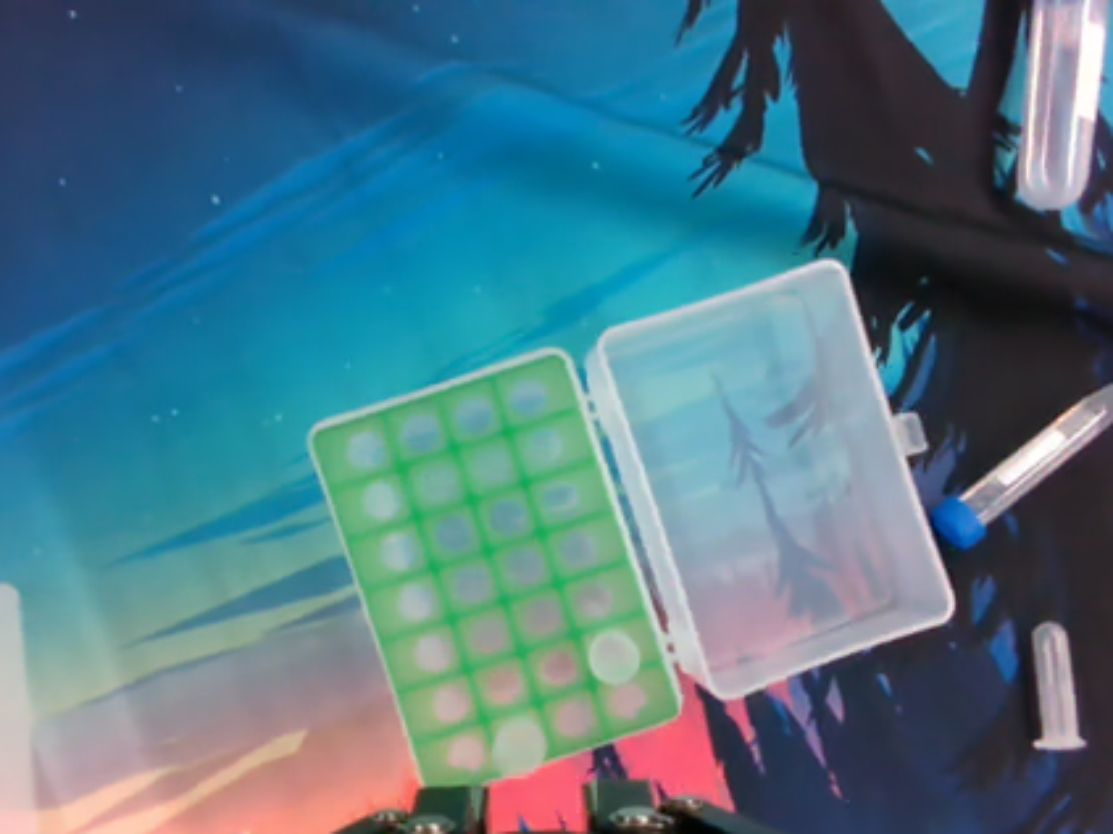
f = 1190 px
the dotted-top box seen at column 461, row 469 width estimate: 0.084 m
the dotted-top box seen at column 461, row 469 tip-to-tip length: 0.121 m
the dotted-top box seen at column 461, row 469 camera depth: 0.370 m
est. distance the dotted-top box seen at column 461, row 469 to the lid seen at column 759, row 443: 0.180 m
